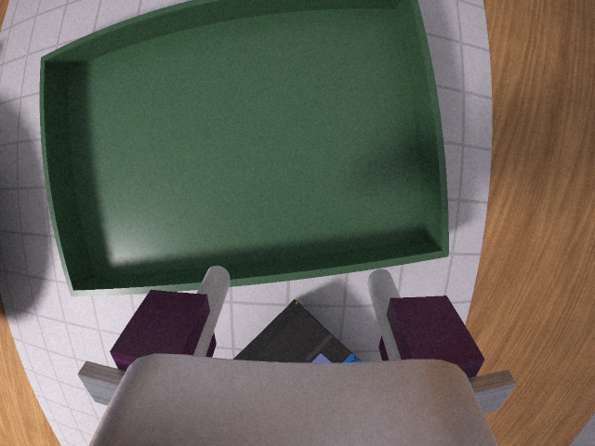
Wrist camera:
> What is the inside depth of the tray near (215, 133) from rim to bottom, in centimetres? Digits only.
2.6
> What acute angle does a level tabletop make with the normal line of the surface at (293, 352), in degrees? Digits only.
74
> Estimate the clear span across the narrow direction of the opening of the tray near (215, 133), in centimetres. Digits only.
14.8
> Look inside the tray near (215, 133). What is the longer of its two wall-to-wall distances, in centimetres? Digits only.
22.2
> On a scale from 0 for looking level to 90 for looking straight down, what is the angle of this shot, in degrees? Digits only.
80
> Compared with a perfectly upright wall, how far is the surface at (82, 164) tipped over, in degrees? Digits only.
90
